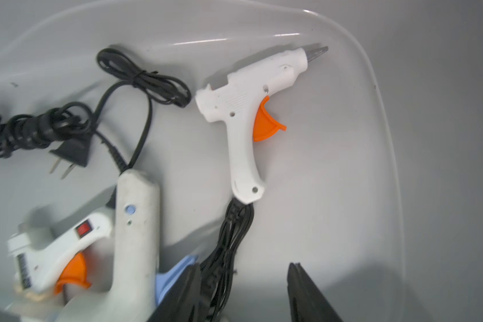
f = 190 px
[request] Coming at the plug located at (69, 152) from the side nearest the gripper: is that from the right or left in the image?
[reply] right
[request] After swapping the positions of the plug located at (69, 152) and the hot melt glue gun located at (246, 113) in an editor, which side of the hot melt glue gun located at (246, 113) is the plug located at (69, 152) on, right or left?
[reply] right
